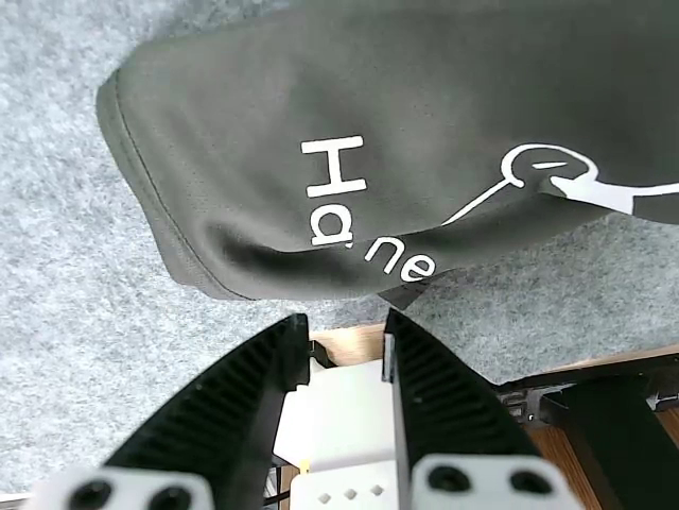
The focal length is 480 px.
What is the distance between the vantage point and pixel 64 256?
20.3cm

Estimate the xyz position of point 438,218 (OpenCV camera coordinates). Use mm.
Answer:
(39, -10, 166)

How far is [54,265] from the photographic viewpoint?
0.21 m

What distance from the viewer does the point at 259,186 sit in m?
0.16

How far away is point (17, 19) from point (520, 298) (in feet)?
0.68

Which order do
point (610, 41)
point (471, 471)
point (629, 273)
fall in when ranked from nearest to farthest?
point (471, 471)
point (610, 41)
point (629, 273)

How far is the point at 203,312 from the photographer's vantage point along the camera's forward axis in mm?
224

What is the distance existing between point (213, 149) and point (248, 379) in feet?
0.27

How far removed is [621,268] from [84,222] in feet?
0.69

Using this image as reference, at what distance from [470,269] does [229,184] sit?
0.10 meters

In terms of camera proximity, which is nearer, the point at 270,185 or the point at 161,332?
the point at 270,185

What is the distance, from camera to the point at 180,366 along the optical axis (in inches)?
9.59

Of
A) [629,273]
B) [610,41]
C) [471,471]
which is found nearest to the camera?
[471,471]

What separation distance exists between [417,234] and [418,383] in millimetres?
83

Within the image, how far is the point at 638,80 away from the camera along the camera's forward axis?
0.14 meters

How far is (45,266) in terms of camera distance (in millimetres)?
206

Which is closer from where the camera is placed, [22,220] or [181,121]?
[181,121]

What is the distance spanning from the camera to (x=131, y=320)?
0.23 m

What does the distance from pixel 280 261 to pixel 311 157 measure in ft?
0.14

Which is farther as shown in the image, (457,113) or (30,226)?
(30,226)

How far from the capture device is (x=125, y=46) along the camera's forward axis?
0.16m

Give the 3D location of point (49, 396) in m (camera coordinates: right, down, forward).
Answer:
(-0.146, 0.078, 0.254)

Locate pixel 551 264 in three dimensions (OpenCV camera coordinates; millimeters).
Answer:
(89, 6, 191)
